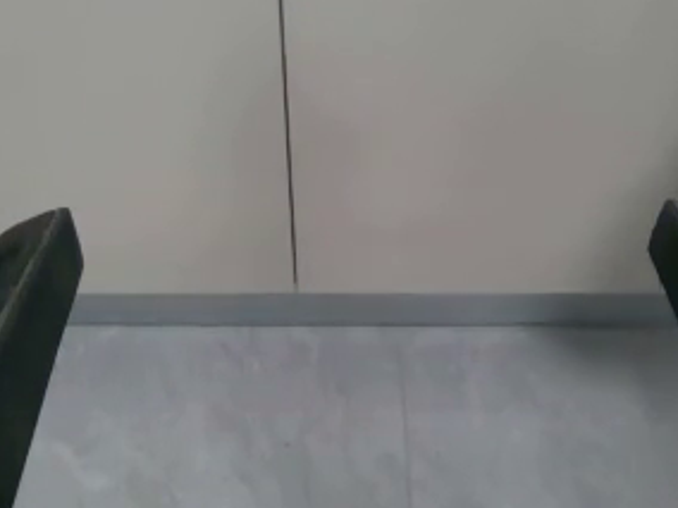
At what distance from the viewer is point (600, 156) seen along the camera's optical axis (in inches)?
30.81

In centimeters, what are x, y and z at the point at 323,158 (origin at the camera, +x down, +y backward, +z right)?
(-9.5, -78.2, -1.9)

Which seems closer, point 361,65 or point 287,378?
point 361,65

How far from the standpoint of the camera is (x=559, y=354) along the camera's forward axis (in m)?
1.000

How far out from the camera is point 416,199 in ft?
2.685

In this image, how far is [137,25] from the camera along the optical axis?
26.56 inches

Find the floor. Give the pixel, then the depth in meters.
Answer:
(340, 471), 0.876 meters

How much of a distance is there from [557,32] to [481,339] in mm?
453

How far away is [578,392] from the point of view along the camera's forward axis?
95.2 centimetres

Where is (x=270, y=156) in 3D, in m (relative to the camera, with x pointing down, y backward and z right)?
(-0.098, -0.779, -0.072)

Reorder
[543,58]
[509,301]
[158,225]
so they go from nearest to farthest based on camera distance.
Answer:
1. [543,58]
2. [158,225]
3. [509,301]

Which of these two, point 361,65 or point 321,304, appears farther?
point 321,304

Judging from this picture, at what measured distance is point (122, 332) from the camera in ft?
3.362

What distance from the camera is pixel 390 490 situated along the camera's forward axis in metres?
0.857

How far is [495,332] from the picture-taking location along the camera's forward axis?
1.033 metres

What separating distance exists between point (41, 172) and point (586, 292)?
2.025 feet

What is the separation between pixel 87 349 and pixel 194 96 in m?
0.433

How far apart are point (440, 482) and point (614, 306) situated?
0.339m
